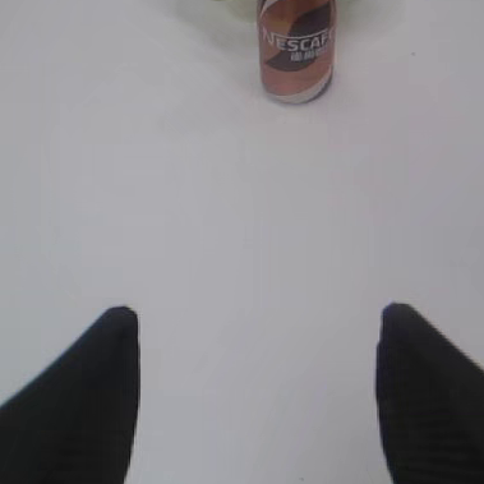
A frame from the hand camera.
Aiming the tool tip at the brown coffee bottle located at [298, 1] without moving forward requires 3.0 cm right and 3.6 cm up.
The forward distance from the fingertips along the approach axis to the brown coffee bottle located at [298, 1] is 33.8 cm.
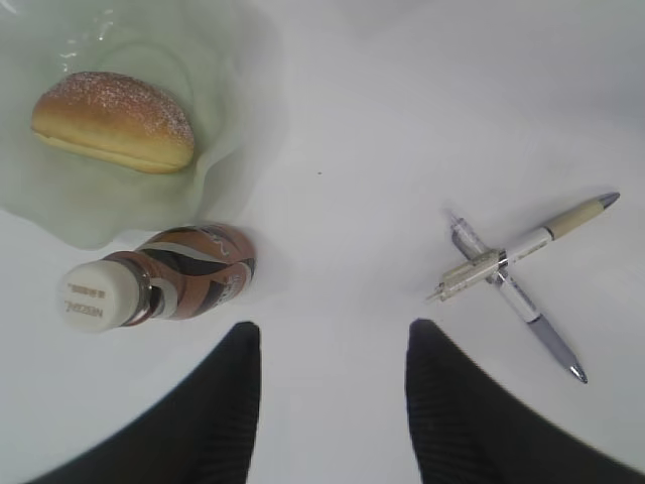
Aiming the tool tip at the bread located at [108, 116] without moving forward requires 14.4 cm left and 2.2 cm up.
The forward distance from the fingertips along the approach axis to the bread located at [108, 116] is 22.8 cm.
